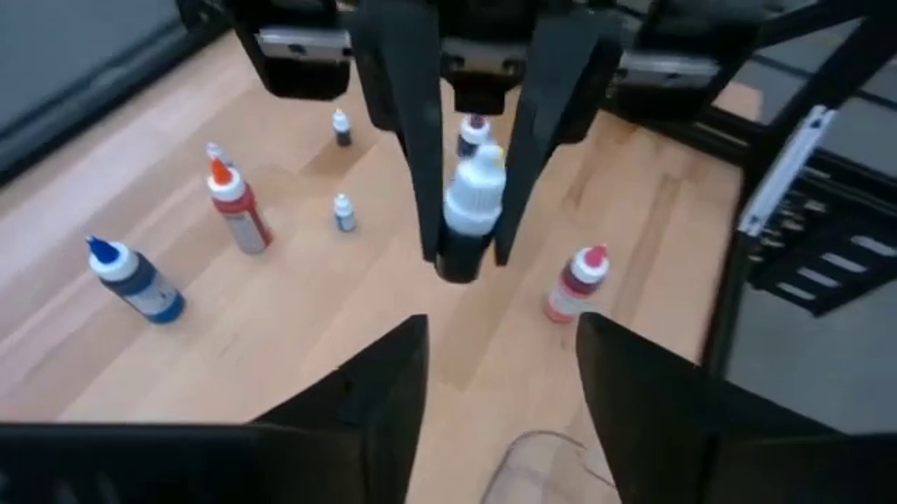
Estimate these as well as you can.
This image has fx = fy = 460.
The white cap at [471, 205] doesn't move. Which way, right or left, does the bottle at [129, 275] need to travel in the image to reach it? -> right
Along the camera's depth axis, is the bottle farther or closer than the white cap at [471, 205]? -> farther
